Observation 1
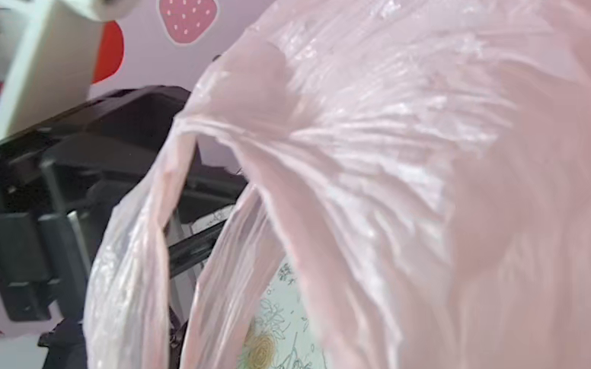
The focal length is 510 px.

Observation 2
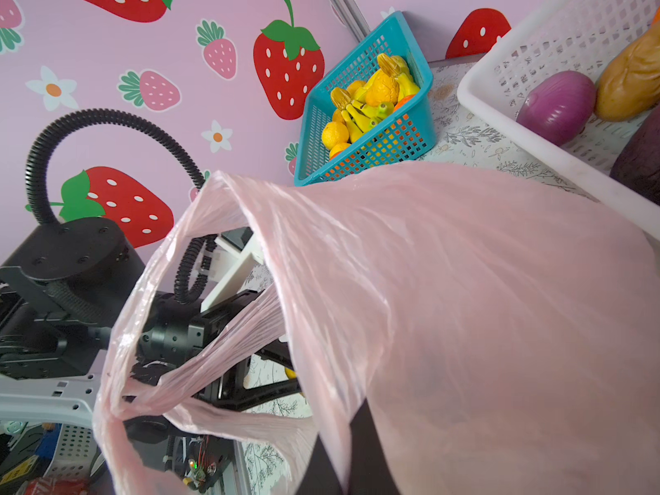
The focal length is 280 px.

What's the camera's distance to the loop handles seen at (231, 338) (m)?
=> 0.188
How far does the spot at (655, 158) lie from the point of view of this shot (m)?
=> 0.198
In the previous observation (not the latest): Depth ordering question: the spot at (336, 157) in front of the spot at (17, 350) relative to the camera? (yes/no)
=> yes
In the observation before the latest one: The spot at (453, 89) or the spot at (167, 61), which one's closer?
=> spot at (453, 89)
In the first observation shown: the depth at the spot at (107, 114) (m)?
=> 0.249
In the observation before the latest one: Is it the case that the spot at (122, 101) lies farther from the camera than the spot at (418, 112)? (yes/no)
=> yes
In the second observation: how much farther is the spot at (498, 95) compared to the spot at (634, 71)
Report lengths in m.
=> 0.086
